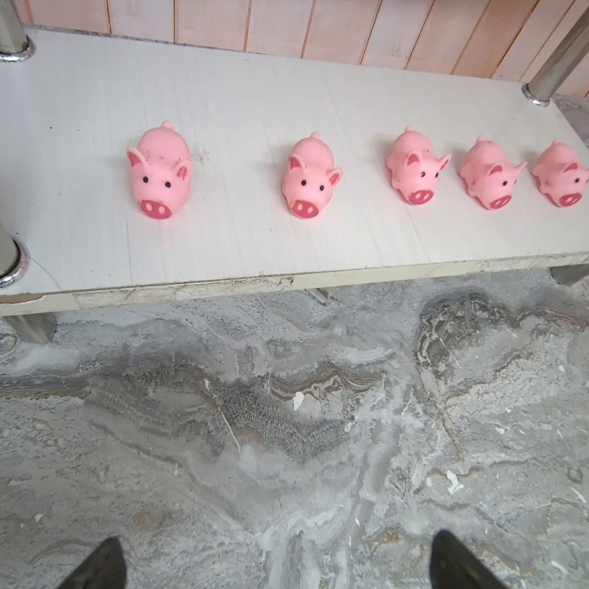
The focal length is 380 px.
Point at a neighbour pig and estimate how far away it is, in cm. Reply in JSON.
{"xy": [488, 172], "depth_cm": 26.3}
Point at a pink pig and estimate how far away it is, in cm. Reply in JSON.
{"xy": [159, 158], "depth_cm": 19.6}
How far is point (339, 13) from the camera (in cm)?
41.3
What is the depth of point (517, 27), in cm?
46.8
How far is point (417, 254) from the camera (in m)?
0.246
